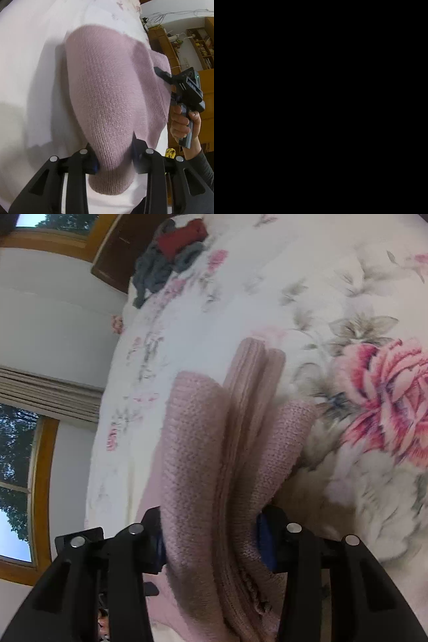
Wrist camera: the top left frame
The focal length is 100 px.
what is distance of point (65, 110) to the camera about 0.126 meters
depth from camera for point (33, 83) about 0.097 meters
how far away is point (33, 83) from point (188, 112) about 0.308 meters
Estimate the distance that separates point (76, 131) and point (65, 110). about 0.033 meters
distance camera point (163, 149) about 0.433 meters
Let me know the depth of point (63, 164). about 0.074 meters
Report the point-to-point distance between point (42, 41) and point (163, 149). about 0.601 meters
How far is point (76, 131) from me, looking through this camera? about 0.135 meters
